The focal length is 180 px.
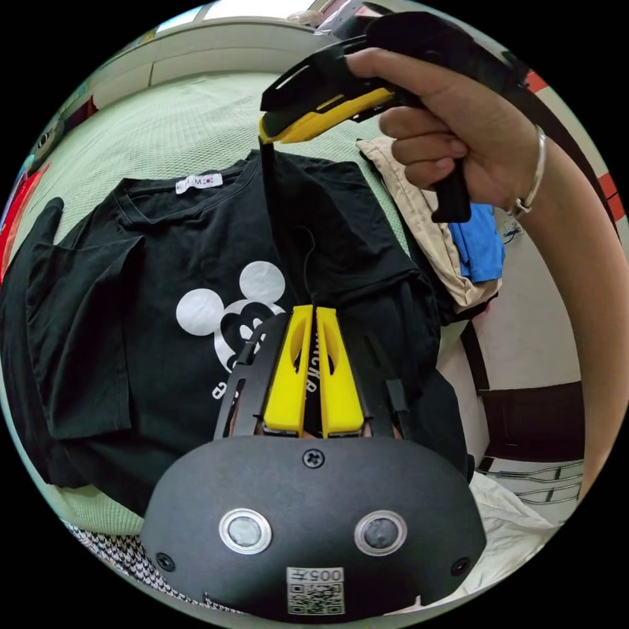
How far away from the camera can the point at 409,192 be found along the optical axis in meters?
0.275

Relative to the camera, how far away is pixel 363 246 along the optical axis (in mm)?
245

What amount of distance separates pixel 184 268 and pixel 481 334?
182.6 centimetres

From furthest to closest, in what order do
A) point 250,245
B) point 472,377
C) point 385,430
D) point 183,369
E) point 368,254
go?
point 472,377
point 368,254
point 250,245
point 183,369
point 385,430

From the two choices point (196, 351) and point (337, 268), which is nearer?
point (196, 351)

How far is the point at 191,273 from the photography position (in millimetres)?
177

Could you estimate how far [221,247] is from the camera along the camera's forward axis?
193mm

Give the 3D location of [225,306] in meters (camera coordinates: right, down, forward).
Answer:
(-0.101, -0.015, 0.188)

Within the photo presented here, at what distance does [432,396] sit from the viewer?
263 millimetres

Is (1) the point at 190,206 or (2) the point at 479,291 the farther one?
(2) the point at 479,291

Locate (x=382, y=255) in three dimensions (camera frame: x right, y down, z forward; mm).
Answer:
(100, -99, 265)

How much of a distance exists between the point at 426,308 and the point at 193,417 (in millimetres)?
353

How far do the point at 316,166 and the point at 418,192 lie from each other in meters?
0.193

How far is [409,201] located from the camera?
278mm

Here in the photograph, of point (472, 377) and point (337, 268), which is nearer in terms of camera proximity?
point (337, 268)

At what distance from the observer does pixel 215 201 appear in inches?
7.71

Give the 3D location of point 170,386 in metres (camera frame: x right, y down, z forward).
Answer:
(-0.153, 0.069, 0.148)

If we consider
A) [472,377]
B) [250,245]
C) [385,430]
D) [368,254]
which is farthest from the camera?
[472,377]

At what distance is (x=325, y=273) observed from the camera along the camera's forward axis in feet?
0.770

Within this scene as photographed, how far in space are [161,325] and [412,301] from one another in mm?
331

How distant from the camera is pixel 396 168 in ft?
0.892

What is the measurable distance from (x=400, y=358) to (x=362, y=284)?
4.57 inches
